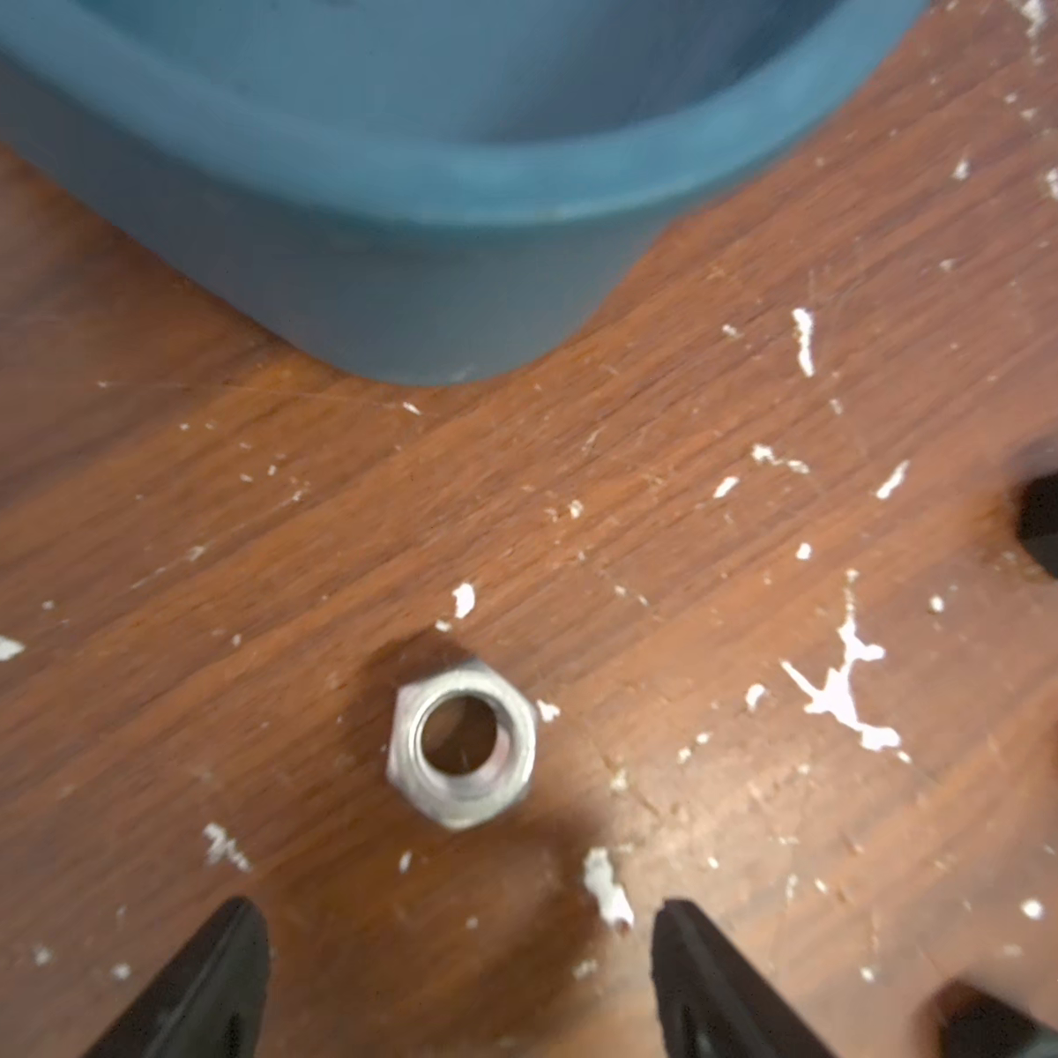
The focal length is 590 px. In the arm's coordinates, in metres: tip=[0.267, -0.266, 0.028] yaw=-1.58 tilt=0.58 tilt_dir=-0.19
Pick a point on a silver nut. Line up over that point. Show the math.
Silver nut: pixel (459, 802)
Spot straight below the gripper: (447, 892)
Gap right in the picture ≈ 0.002 m
Gap up in the picture ≈ 0.016 m
Picture right, in the arm's axes = (cos(yaw), sin(yaw)) = (cos(-1.58), sin(-1.58)) = (-0.009, -1.000)
Picture up, in the arm's axes = (-sin(yaw), cos(yaw)) = (1.000, -0.009)
Move = gap right * picture right + gap up * picture up = 0.002 * (-0.009, -1.000) + 0.016 * (1.000, -0.009) = (0.016, -0.002) m
Target = tip + move = (0.267, -0.266) + (0.016, -0.002) = (0.283, -0.268) m
Distance to move = sqrt(0.016^2 + (-0.002)^2) = 0.016 m
Lined up before moving (within 0.02 m)? 0.016 < 0.02, so yes
